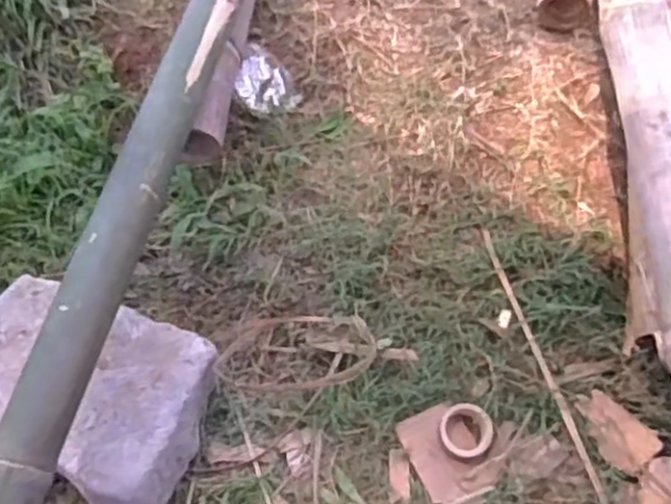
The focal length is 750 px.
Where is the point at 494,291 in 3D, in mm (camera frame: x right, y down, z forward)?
(179, 45, 847)

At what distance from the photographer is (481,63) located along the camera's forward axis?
940 mm

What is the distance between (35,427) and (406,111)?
0.554 metres

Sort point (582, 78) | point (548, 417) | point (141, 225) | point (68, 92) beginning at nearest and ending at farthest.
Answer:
point (141, 225) < point (548, 417) < point (582, 78) < point (68, 92)

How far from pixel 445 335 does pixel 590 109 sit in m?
0.327

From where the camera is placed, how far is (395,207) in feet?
2.919

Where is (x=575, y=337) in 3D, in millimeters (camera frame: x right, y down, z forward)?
(265, 95, 828)

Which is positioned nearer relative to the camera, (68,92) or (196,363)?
(196,363)

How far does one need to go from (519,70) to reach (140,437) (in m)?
0.614

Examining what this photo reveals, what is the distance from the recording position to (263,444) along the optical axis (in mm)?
812

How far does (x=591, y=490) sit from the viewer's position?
0.768 meters

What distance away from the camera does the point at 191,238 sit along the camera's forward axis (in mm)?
911

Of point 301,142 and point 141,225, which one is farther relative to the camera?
point 301,142

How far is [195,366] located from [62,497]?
195 millimetres

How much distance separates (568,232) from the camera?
847mm

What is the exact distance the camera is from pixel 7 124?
3.270 ft

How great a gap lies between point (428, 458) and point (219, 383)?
0.797 feet

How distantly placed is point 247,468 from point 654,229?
0.475 metres

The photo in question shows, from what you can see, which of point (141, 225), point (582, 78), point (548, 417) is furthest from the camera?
point (582, 78)

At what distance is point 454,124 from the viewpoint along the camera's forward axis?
0.909m

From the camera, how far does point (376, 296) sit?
869mm

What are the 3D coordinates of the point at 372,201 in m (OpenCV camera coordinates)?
(0.044, -0.059, 0.893)

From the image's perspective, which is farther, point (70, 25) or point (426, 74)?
point (70, 25)
